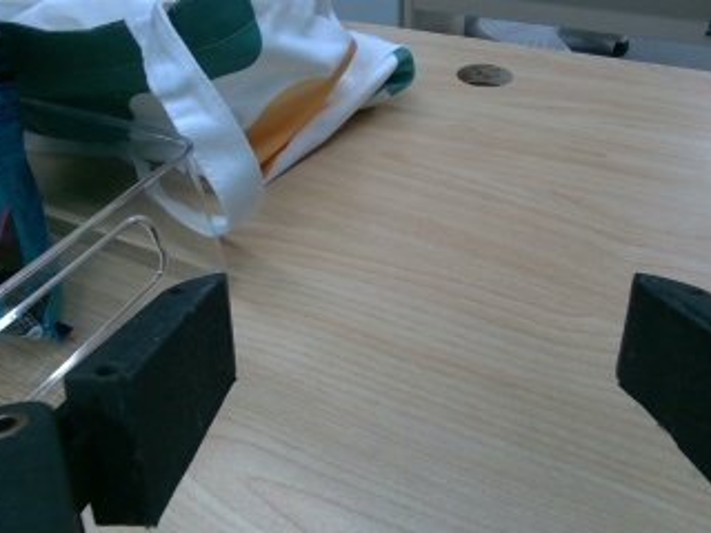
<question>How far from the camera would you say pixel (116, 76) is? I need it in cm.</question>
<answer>25 cm</answer>
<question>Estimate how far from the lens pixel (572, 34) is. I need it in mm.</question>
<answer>1708 mm</answer>
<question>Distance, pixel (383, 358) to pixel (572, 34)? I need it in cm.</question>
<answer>191 cm</answer>
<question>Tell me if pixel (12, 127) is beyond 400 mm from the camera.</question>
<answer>no</answer>
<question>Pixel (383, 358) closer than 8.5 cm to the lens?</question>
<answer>no</answer>
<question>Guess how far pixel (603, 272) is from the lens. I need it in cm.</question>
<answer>24 cm</answer>
